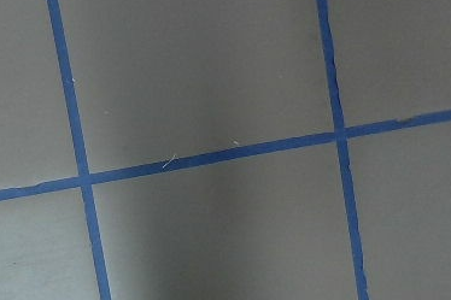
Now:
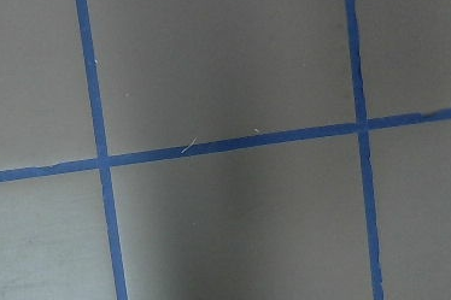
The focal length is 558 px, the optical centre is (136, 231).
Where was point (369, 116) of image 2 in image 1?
[347, 124]
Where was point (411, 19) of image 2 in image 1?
[384, 28]
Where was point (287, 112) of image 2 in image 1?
[265, 124]
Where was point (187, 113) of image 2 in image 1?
[166, 129]
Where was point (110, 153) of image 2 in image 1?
[91, 171]
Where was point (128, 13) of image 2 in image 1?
[103, 32]
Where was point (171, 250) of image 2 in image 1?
[156, 265]
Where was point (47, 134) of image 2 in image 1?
[27, 154]
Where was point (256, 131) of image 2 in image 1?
[235, 144]
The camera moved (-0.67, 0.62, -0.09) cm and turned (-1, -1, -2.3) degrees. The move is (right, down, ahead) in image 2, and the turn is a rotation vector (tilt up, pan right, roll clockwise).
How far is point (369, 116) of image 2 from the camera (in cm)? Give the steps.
Match in image 1: (347, 124)
Lens distortion: small
Corrected for the turn = (347, 124) rotated by (1, 1, 2.3) degrees = (363, 122)
Disparity in x = 363 - 369 = -6 px, too small to triangulate
Depth by eye ≈ 51.3 cm
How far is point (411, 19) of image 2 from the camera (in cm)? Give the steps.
Match in image 1: (384, 28)
Lens distortion: small
Corrected for the turn = (384, 28) rotated by (1, 1, 2.3) degrees = (406, 26)
Disparity in y = 26 - 19 = 7 px, too small to triangulate
Depth by eye ≈ 50.5 cm
